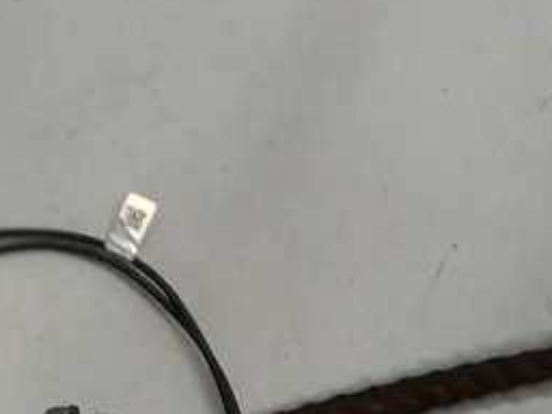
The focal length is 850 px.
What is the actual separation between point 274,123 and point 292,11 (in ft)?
0.19

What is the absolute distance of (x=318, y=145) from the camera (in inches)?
13.93

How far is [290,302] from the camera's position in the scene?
314 mm

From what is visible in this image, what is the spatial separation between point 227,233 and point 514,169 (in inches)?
5.74

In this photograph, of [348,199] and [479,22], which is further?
[479,22]

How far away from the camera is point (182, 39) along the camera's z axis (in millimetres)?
348

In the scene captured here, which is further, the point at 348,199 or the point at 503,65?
the point at 503,65

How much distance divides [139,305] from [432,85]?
7.05 inches

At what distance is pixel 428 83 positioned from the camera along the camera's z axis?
39.7 cm

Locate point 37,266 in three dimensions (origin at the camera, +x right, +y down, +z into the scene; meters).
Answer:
(-0.079, 0.019, 0.276)

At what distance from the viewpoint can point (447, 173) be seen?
378mm

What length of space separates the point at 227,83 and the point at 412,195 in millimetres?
88

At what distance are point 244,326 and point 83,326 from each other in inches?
2.33

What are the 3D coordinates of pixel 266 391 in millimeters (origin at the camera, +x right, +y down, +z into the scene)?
(-3, 64, 293)

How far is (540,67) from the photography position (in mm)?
434

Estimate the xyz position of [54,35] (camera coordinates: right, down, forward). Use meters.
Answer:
(-0.083, -0.065, 0.321)

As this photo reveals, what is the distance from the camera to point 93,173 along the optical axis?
30.2cm

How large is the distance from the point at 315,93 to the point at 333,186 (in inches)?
1.68

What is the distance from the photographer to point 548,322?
0.37 meters

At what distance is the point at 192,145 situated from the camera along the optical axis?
0.33 metres
